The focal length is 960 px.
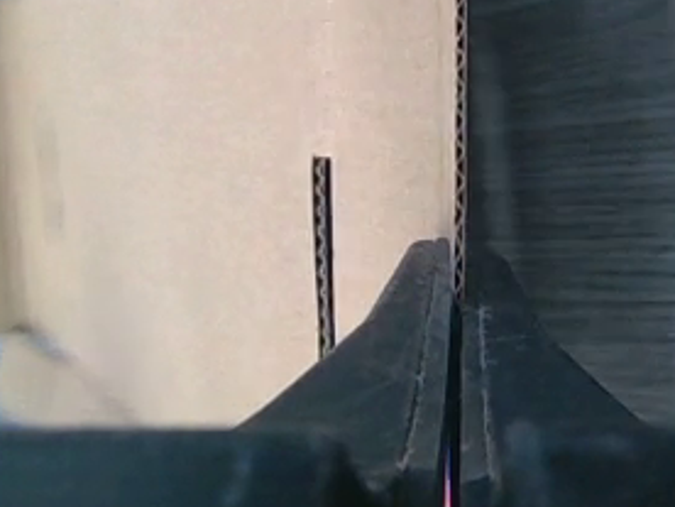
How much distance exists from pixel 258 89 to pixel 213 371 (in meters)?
0.08

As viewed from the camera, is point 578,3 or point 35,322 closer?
point 578,3

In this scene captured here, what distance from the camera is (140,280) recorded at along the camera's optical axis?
286 millimetres

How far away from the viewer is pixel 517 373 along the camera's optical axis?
0.309ft

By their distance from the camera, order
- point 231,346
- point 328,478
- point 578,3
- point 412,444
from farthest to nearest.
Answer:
1. point 231,346
2. point 578,3
3. point 412,444
4. point 328,478

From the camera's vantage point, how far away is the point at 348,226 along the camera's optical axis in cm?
18.6

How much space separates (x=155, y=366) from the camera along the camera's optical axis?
289mm

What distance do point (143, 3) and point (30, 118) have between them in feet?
0.33

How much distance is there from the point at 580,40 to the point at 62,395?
0.25 m

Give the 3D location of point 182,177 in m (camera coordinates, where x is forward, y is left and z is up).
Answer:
(0.252, 0.039, 0.020)

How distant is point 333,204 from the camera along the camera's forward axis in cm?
19.1

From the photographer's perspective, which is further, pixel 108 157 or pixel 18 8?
pixel 18 8

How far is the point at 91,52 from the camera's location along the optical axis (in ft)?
0.93

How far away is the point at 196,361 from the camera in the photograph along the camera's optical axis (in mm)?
265

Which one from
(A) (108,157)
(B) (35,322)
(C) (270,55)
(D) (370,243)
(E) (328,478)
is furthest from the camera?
(B) (35,322)

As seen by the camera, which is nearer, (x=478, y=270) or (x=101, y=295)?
(x=478, y=270)

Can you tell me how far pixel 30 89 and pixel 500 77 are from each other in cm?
20.3

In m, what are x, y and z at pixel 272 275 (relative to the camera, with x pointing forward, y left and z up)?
(0.223, 0.014, -0.005)

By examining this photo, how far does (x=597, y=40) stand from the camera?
0.510 feet

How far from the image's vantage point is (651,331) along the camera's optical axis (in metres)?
0.16

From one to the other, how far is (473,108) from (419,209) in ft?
0.10

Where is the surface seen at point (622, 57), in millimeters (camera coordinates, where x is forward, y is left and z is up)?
(152, -47, 32)
